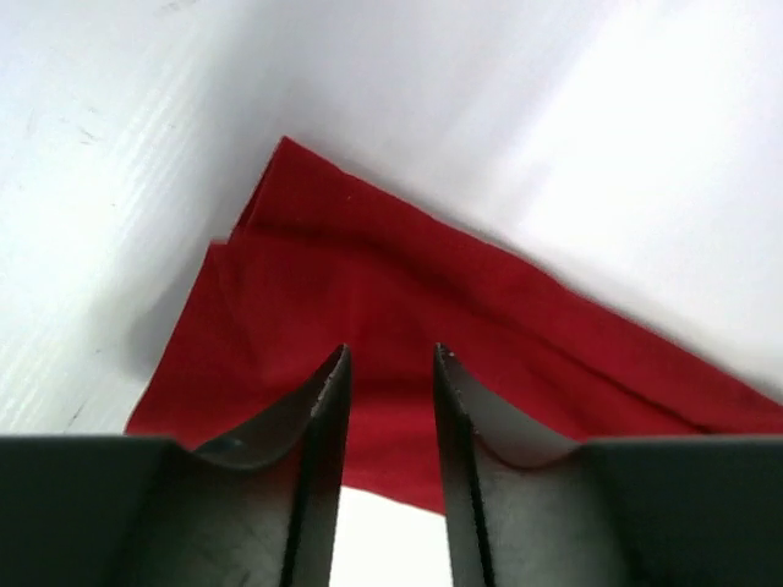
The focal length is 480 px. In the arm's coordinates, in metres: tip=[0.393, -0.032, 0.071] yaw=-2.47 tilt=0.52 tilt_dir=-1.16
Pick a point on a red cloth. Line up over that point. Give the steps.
Red cloth: pixel (327, 263)
Where the gripper would land: (371, 291)
Gap right in the image ≈ -0.018 m
Gap up in the image ≈ 0.013 m
Image right, in the arm's axes = (cos(yaw), sin(yaw)) = (cos(-2.47), sin(-2.47)) = (-0.783, -0.622)
Image up, in the arm's axes = (-sin(yaw), cos(yaw)) = (0.622, -0.783)
Move = gap right × image right + gap up × image up = -0.018 × (-0.783, -0.622) + 0.013 × (0.622, -0.783) = (0.022, 0.001) m
Goal = tip + move = (0.393, -0.032) + (0.022, 0.001) = (0.415, -0.031) m
Distance to move = √(0.022² + 0.001²) = 0.022 m
Lined up to begin with (within 0.02 m)? 0.022 ≥ 0.02, so no
